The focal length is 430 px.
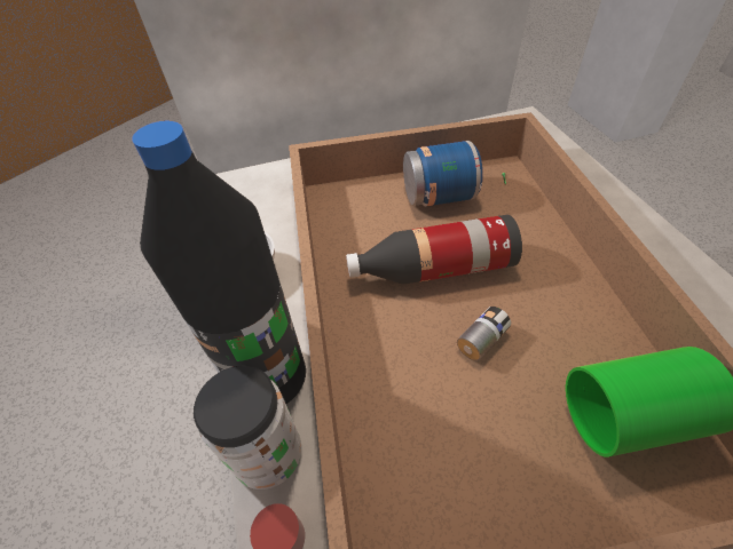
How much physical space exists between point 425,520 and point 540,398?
6.92 inches

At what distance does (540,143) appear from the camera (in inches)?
26.40

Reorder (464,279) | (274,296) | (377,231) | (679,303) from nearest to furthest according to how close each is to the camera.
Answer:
(274,296), (679,303), (464,279), (377,231)

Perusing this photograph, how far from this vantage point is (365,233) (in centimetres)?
64.1

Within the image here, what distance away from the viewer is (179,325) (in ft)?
5.605

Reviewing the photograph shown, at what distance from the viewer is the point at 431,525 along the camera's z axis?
1.274 feet

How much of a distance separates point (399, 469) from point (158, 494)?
119.8cm

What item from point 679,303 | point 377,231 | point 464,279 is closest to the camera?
point 679,303

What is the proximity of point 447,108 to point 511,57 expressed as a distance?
15.8cm

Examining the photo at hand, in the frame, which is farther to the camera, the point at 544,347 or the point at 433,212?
the point at 433,212

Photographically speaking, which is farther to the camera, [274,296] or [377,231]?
[377,231]

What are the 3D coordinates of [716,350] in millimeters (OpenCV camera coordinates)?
(336, 73, 413)

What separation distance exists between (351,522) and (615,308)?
1.306 feet

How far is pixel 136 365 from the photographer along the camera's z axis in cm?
159.8

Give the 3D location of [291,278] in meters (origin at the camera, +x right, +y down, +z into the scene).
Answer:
(-0.104, 0.006, 0.594)

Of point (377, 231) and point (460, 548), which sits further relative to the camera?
point (377, 231)

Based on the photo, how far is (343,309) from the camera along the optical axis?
552mm

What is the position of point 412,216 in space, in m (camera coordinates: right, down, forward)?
(0.071, -0.089, 0.661)

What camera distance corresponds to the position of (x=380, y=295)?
56.3cm

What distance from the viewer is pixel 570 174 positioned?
1.977ft

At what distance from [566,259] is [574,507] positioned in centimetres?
31.8

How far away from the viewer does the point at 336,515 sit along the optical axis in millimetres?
333

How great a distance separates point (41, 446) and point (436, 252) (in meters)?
1.571
